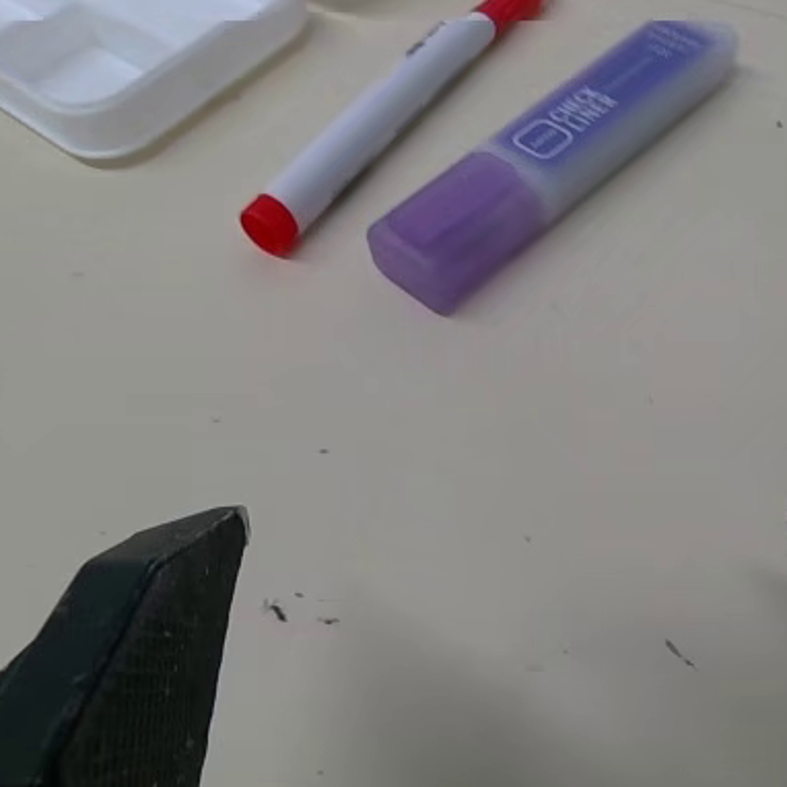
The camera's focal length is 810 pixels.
Input: Would panning the wrist camera slightly right bring the lid nearer the image centre?
Output: no
Input: Would a gripper nudging the lid straight to the image's vertical midline push it right or left?
Output: right
Input: If this picture were rotated 90 degrees counterclockwise, which of the purple marker at (443, 244) or the lid would be further left?
Output: the lid
Input: Printing this photo line by line beginning at the top, would the lid start printing earlier than the red marker at (297, 198)?
Output: yes
Input: Someone named the side of the red marker at (297, 198) that the purple marker at (443, 244) is on and got it wrong. Which side did they name, left or right?
Output: left
Input: Which way, left or right, should the view swing so the shot moves off the red marker at (297, 198) and onto the purple marker at (443, 244)?
Output: right
